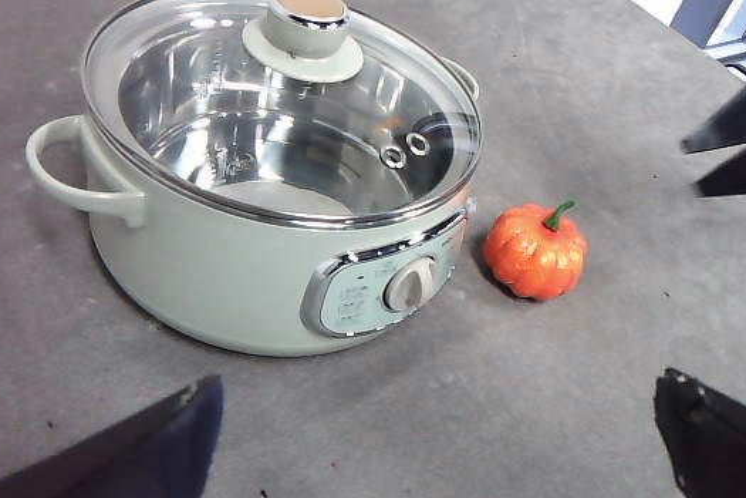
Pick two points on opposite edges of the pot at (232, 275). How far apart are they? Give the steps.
Real size ≈ 25.2 cm
Edge pixels: (81, 62), (451, 275)
Size in the image = √((451 − 81)² + (275 − 62)²) = 427 px
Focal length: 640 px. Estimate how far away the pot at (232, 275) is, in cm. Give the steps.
Distance from the camera = focal length × real size / size in the image = 640 × 25.2 / 427 = 37.8 cm
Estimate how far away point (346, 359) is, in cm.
45.0
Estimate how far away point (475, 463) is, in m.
0.421
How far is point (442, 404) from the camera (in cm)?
44.5
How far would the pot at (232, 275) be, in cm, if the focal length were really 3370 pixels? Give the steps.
Distance from the camera = focal length × real size / size in the image = 3370 × 25.2 / 427 = 198.9 cm
